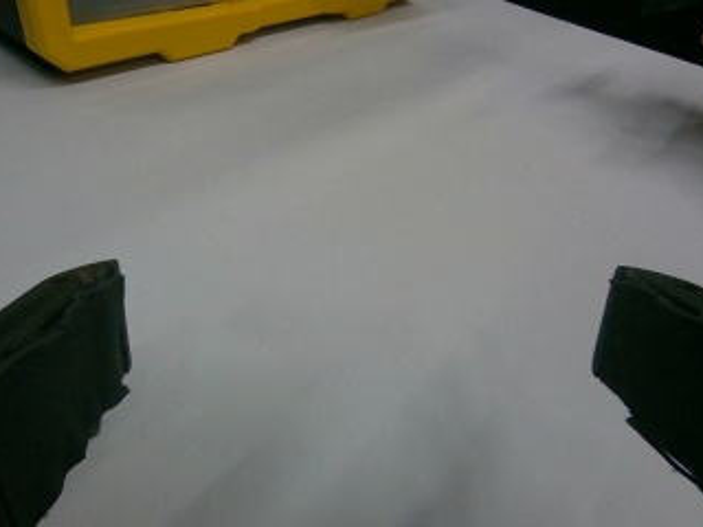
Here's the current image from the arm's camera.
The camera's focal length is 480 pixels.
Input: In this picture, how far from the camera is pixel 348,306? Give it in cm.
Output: 17.3 cm
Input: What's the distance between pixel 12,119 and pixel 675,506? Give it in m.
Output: 0.298 m
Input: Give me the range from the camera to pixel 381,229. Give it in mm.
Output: 210 mm
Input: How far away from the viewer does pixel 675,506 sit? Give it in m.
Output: 0.145 m
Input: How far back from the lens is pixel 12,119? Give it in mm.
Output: 213 mm
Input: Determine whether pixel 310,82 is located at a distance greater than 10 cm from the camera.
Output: Yes
